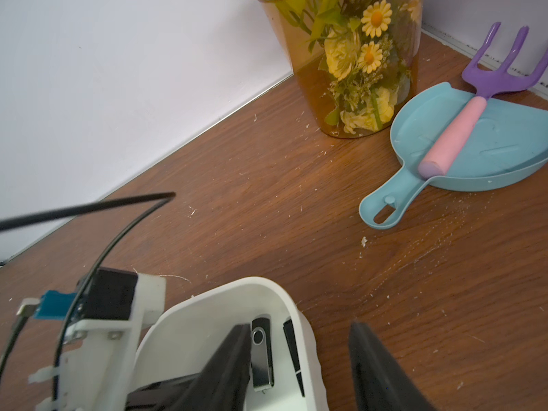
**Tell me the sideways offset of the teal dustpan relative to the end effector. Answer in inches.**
8.9 right

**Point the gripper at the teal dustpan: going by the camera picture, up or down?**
up

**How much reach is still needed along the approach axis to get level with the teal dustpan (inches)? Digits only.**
6.8

